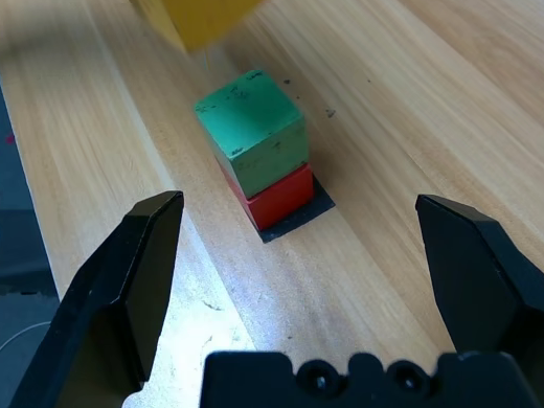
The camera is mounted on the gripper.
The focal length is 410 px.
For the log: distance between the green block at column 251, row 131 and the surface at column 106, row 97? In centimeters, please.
18 centimeters.

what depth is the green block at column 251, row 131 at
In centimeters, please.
19 centimeters.

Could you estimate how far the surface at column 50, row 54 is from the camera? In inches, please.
14 inches.

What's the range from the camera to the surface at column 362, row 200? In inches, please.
10 inches.

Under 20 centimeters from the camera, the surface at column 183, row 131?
No.

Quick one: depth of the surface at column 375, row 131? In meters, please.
0.28 meters.

